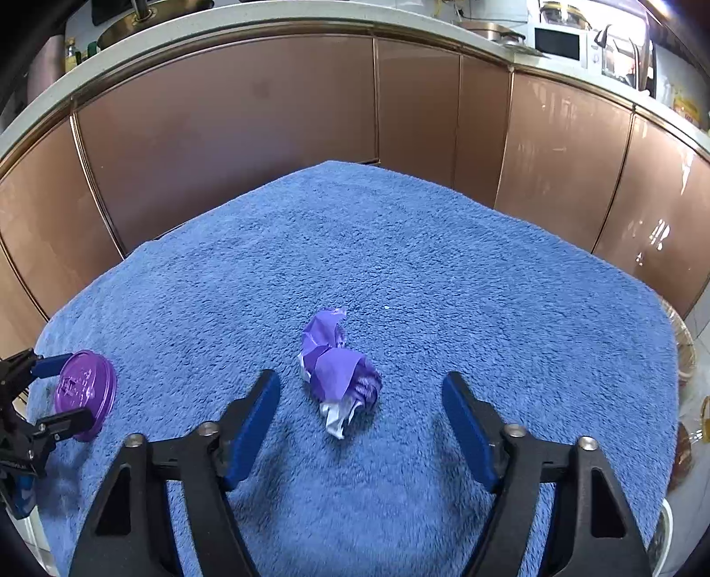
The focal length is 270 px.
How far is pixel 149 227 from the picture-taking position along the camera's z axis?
367mm

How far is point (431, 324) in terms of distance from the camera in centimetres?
18.2

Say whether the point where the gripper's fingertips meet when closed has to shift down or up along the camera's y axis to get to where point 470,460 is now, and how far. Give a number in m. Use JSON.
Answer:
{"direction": "down", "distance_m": 0.017}

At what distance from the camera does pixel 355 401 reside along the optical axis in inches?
4.62

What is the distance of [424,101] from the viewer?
1.742 ft

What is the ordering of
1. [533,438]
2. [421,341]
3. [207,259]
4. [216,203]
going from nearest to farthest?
[533,438] < [421,341] < [207,259] < [216,203]

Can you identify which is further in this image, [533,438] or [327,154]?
[327,154]

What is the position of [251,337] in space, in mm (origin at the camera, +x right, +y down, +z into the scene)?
(-78, 25, 181)

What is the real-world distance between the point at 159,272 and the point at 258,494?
0.851 feet

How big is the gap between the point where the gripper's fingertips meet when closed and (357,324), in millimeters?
60

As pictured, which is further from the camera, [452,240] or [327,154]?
[327,154]

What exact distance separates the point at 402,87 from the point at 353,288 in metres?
0.556

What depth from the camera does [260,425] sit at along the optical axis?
0.088 metres

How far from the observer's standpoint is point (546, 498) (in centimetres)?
9.1

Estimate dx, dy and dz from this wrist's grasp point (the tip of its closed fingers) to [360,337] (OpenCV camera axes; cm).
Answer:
(-0.1, -1.4, 4.8)

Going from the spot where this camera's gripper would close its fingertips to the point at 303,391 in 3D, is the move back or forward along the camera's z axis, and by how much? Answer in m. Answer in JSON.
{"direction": "forward", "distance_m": 0.023}

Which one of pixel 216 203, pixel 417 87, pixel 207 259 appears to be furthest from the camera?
pixel 417 87

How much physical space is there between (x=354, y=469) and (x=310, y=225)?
23.8 centimetres

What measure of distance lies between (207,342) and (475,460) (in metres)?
0.186

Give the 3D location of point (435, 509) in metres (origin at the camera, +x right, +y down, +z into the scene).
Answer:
(0.036, 0.100, 0.100)

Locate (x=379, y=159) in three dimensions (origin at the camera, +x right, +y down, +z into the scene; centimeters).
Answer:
(4.1, -33.4, 57.9)

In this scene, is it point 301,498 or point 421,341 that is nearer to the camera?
point 301,498

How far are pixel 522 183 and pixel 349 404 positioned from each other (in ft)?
3.469

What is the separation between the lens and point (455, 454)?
12.0 cm

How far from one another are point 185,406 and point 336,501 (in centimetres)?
11.2

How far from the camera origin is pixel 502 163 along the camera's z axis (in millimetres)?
855

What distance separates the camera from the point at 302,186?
371mm
